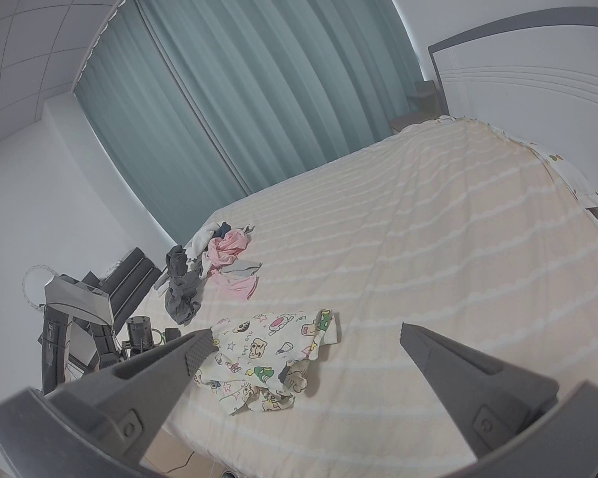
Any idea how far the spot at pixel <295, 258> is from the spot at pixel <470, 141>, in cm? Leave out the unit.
68.0

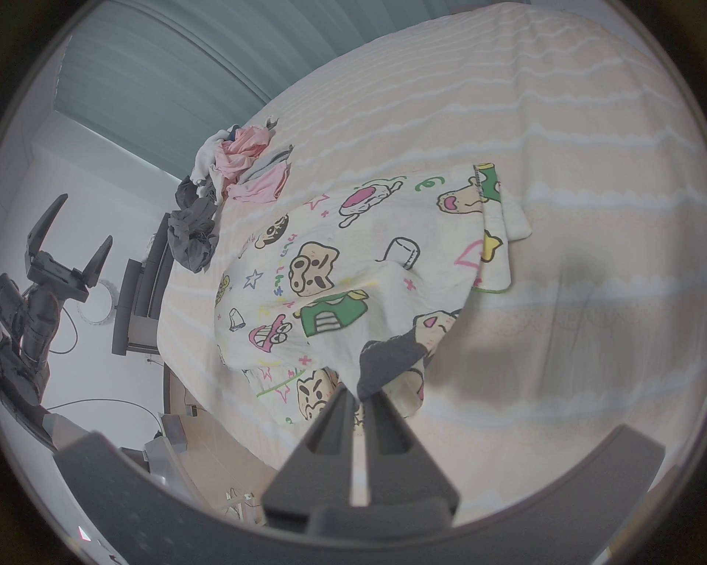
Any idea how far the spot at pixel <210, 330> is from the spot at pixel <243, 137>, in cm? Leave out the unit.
51.2

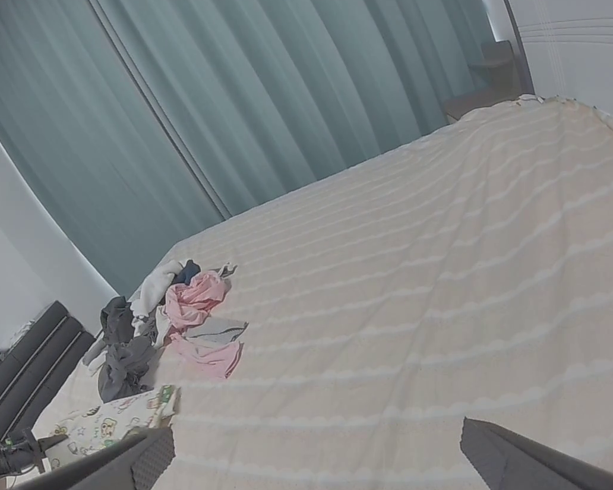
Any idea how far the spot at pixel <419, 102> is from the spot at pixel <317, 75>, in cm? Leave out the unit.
52.6

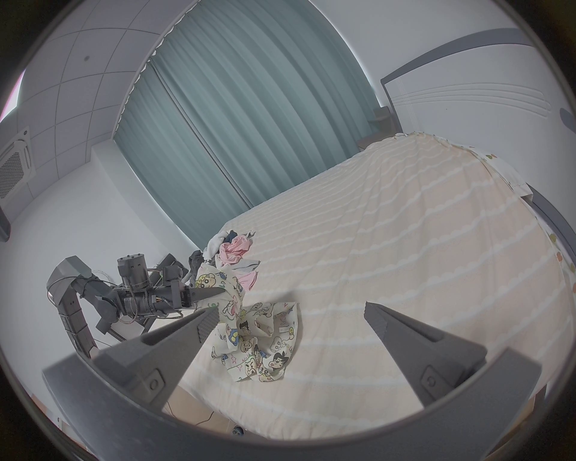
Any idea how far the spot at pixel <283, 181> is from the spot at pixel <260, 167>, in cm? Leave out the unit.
29.3

